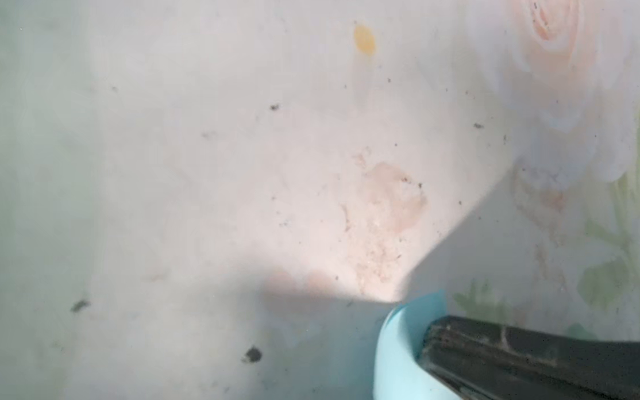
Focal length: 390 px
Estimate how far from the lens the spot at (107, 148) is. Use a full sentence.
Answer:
From where the picture was taken, the spot at (107, 148) is about 2.9 inches away.
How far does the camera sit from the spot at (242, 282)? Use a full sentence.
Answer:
The estimated depth of the spot at (242, 282) from the camera is 3.1 inches.
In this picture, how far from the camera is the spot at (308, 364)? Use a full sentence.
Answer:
Looking through the camera, the spot at (308, 364) is about 3.2 inches away.
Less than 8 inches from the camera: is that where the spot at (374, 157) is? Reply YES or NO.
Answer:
YES
